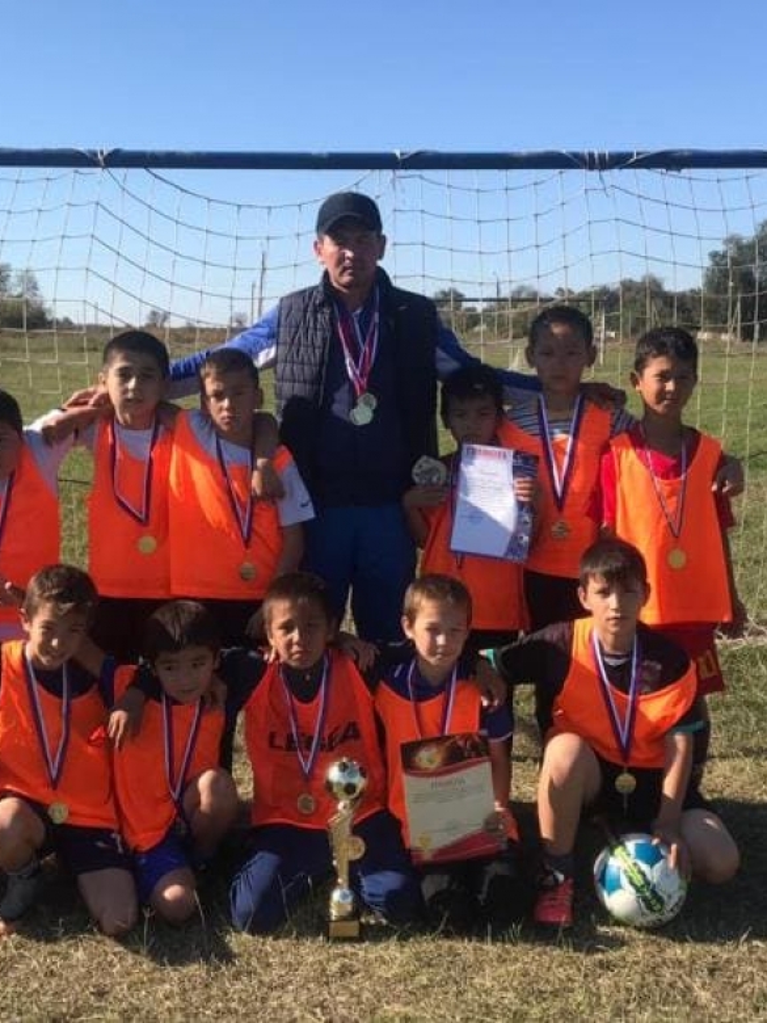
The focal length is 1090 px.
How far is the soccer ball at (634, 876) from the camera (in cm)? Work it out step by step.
Edges: (593, 882), (686, 883)
Actual span ~ 27.9 cm
Span in the image = sqrt((686 - 593)**2 + (883 - 882)**2) = 93 px
Depth = focal length * actual span / span in the image = 1090 * 27.9 / 93 = 327.0 cm
